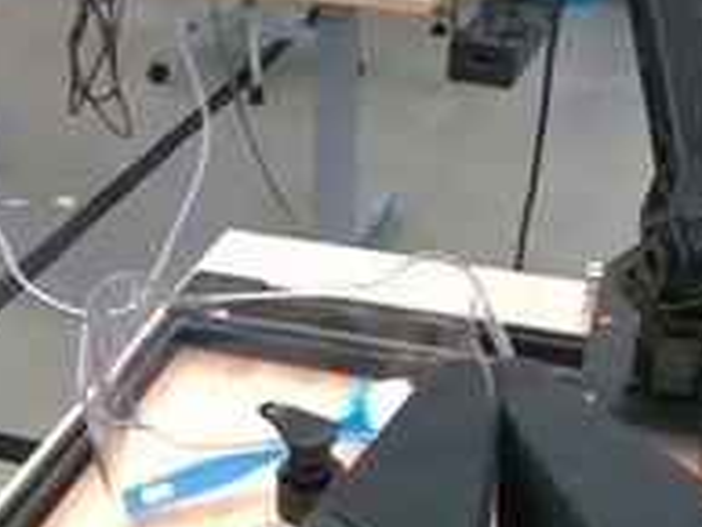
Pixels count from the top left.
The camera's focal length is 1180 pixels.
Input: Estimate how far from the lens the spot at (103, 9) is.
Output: Close to 2.42 m.
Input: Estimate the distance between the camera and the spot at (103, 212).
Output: 2.95 m.
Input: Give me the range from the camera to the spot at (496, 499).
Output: It's 0.09 m away.
